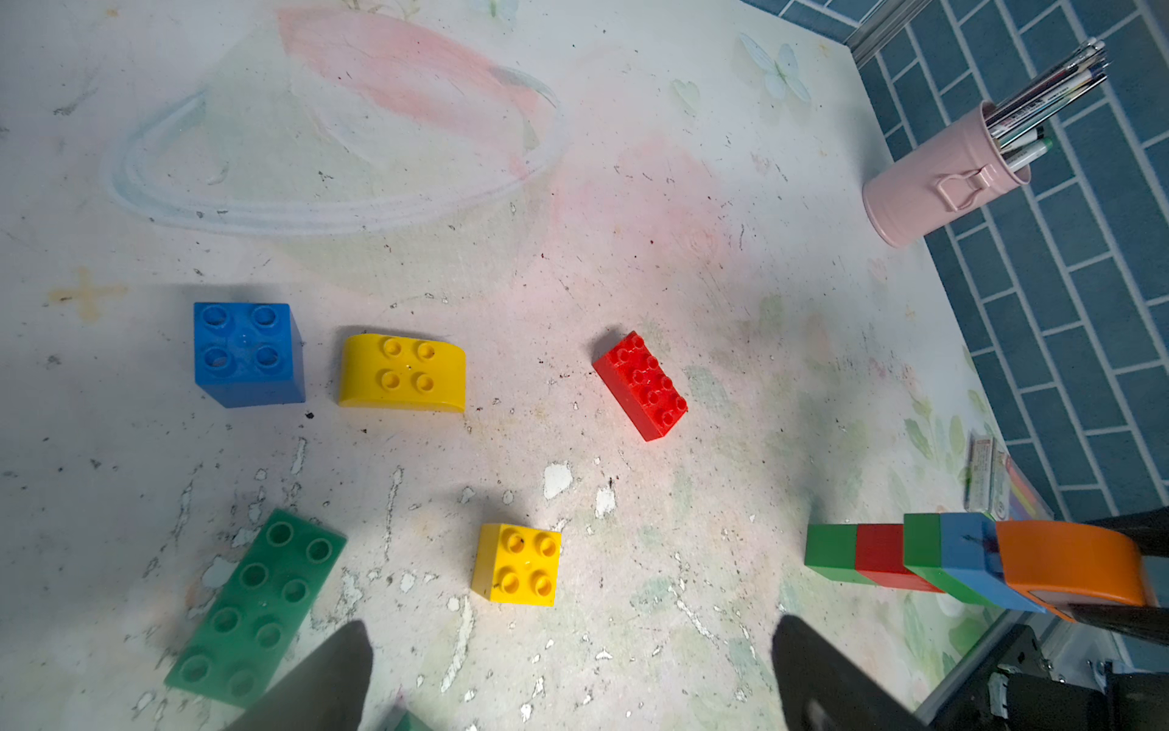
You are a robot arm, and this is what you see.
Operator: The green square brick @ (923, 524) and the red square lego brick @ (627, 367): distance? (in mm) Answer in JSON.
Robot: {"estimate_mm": 204}
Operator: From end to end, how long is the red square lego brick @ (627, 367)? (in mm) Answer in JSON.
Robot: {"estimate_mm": 62}
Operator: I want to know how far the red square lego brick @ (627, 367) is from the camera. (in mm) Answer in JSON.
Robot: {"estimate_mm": 269}
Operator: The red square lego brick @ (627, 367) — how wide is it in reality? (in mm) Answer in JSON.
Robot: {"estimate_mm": 35}
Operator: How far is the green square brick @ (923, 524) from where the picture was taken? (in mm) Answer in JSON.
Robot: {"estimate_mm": 253}
